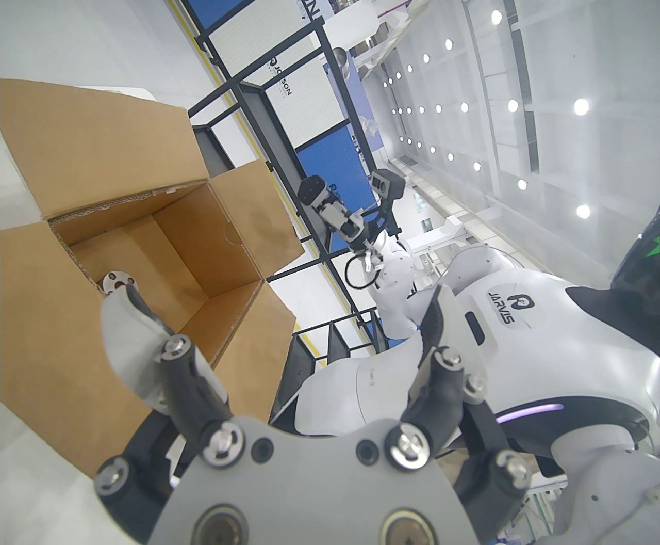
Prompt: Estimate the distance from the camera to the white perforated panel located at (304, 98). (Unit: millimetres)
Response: 2602

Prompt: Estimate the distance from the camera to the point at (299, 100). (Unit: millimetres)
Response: 2615

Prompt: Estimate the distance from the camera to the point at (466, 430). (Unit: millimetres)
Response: 76

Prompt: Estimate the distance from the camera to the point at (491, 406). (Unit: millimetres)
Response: 333

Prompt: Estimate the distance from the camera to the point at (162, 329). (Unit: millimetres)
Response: 86

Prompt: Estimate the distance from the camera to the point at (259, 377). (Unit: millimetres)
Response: 389

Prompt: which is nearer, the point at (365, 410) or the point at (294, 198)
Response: point at (365, 410)

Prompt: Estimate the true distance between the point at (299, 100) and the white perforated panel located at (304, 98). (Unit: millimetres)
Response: 61

